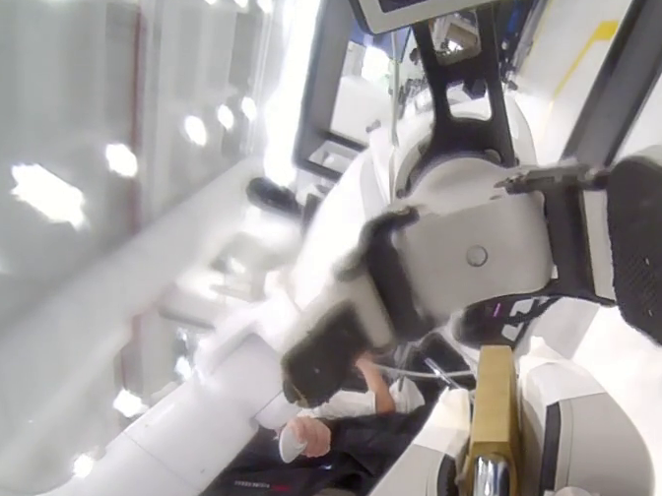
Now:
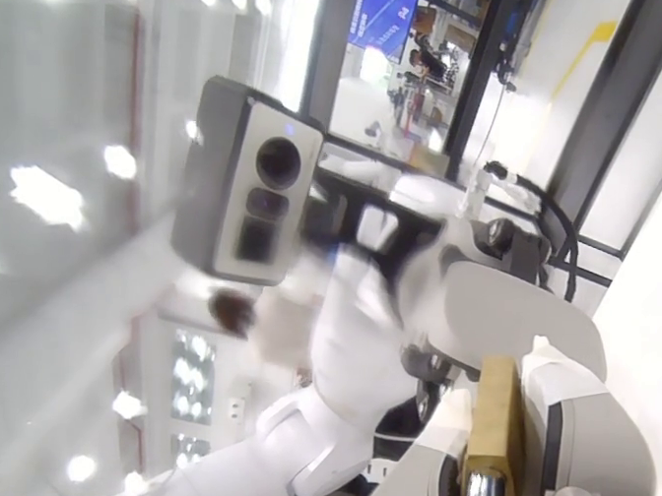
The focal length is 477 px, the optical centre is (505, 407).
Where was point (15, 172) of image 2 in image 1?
[16, 170]
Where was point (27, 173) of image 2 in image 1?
[28, 171]
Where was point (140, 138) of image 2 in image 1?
[141, 136]
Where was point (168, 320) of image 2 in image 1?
[170, 318]
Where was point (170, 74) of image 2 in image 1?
[172, 72]
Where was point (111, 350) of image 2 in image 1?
[113, 349]
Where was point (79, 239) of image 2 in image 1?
[80, 237]
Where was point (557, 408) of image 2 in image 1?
moved
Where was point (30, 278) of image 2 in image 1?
[31, 276]
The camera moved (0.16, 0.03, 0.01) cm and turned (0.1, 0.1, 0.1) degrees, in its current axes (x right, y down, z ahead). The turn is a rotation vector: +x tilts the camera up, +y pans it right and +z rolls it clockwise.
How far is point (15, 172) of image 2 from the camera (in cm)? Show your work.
Same point in image 1: (16, 170)
Lens distortion: too large to triangulate
Depth ≈ 305.9 cm
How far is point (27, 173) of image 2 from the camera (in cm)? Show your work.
Same point in image 1: (28, 171)
Lens distortion: too large to triangulate
Depth ≈ 314.3 cm
